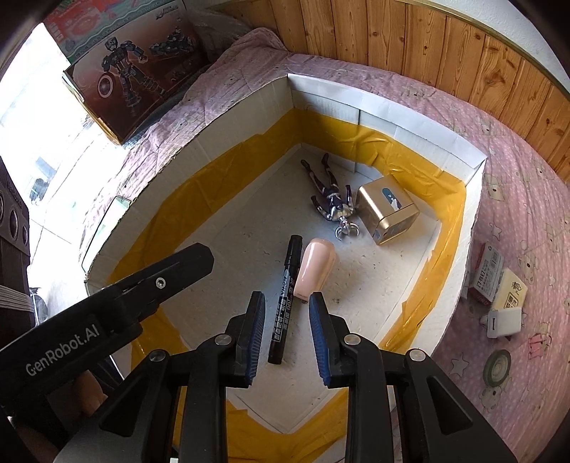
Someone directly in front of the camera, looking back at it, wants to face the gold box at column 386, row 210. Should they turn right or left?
Left
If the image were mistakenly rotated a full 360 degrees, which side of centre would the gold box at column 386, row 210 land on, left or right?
Right
